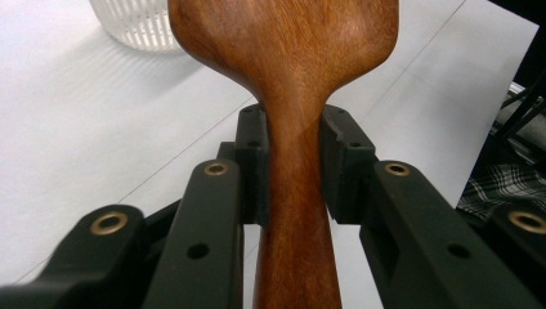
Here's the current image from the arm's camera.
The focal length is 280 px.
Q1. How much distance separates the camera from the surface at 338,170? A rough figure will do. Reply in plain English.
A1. The distance between the lens and the surface at 338,170 is 9 cm.

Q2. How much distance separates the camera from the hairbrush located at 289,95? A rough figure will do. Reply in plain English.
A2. The distance between the lens and the hairbrush located at 289,95 is 10 cm.

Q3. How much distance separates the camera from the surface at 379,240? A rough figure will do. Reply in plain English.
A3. The distance between the lens and the surface at 379,240 is 8 cm.

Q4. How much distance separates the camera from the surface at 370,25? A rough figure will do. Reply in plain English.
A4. The distance between the lens and the surface at 370,25 is 11 cm.

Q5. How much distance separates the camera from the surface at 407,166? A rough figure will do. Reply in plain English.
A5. The distance between the lens and the surface at 407,166 is 8 cm.

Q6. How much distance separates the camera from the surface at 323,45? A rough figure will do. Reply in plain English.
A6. The distance between the lens and the surface at 323,45 is 10 cm.

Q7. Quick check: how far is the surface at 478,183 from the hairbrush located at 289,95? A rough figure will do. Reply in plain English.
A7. Straight-line distance, the surface at 478,183 to the hairbrush located at 289,95: 29 cm.

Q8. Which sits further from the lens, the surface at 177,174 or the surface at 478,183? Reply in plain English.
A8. Out of the surface at 478,183 and the surface at 177,174, the one further from the camera is the surface at 478,183.

